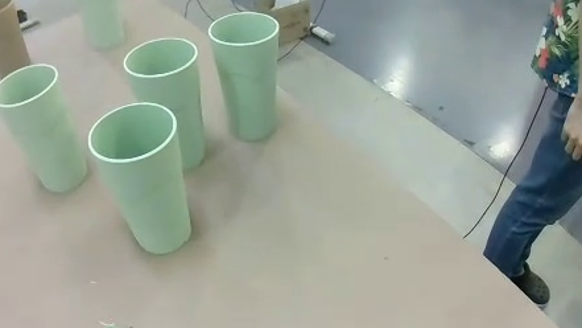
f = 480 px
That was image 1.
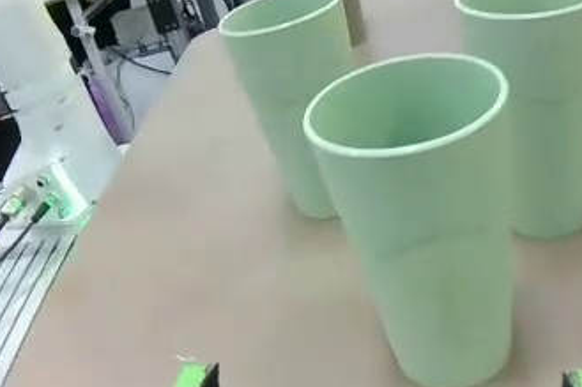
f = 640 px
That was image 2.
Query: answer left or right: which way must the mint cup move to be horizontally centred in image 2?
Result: Left
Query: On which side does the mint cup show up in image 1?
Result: Left
